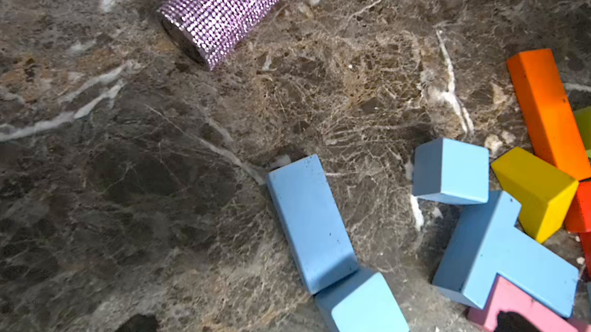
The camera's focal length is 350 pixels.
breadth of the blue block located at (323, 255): 3.0 cm
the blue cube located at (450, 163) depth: 18.8 cm
